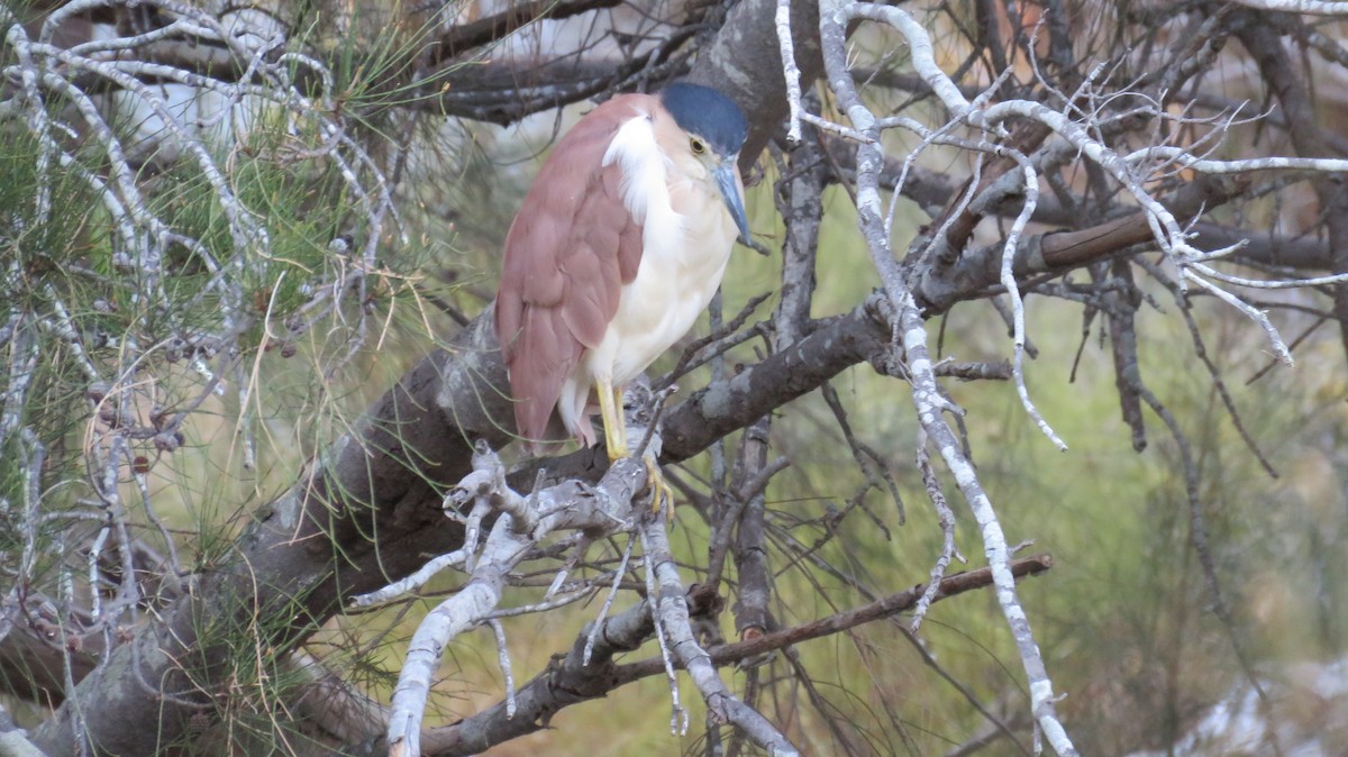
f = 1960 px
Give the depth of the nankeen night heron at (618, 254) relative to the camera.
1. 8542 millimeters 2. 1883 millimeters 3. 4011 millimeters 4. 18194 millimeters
2

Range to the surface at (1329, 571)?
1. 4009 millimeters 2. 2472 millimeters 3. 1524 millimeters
2

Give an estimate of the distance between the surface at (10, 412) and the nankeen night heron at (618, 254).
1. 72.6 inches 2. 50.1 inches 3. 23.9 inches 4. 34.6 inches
3

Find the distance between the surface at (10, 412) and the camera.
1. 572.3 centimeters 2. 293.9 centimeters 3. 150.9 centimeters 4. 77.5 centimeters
3

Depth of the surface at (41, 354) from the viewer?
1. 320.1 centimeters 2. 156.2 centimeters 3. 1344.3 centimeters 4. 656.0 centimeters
2

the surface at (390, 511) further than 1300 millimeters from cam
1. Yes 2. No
1

